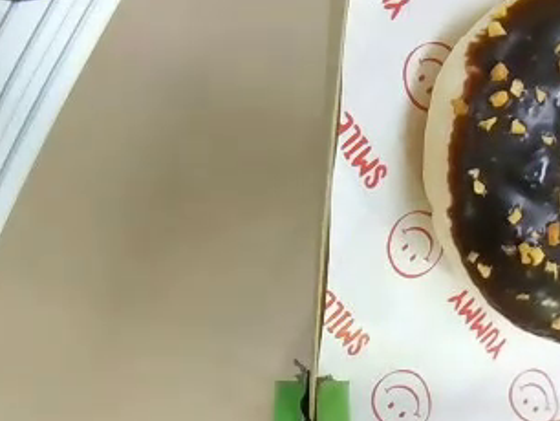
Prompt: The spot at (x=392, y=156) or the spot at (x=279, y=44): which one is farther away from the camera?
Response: The spot at (x=279, y=44).

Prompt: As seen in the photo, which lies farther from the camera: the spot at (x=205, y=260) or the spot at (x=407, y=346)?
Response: The spot at (x=205, y=260).

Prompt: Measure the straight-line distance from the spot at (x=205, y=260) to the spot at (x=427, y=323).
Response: Roughly 10.9 inches.

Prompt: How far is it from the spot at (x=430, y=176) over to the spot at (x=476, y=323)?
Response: Roughly 1.9 inches.

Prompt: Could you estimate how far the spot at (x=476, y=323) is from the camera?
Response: Roughly 6.6 inches.

